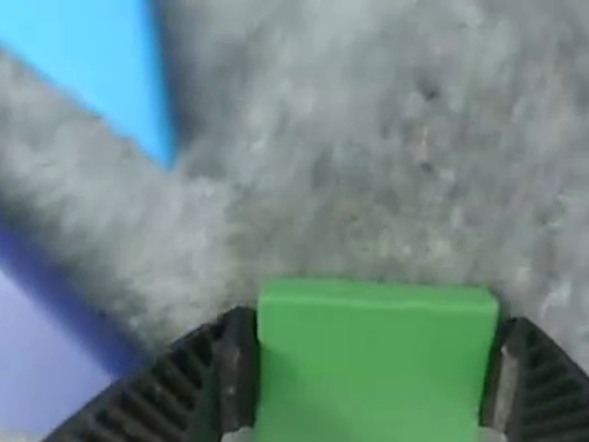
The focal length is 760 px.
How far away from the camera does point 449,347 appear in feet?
0.365

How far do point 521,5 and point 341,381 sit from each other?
60 millimetres

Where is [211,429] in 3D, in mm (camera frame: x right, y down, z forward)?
(-12, 29, 105)

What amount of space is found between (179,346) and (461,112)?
0.172ft

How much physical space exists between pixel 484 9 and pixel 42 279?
0.073m

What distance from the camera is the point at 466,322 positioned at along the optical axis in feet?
0.360

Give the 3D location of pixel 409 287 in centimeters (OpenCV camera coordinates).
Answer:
(1.8, 1.0, 11.6)

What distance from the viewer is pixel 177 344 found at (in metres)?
0.106

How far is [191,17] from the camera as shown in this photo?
0.343 feet

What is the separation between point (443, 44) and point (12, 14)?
5.8 centimetres

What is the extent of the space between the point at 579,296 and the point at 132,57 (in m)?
0.077

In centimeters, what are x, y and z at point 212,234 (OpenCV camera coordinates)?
(-1.2, 0.2, 11.4)

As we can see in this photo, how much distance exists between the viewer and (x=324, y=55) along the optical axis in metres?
0.107

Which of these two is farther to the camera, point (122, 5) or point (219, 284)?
point (219, 284)

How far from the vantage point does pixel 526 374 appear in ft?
0.350

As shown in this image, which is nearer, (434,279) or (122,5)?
(122,5)

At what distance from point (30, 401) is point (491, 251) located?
7.2cm

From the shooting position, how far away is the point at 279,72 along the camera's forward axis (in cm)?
10.7

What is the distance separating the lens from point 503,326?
0.397 feet

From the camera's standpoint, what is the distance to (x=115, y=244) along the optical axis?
0.374 feet
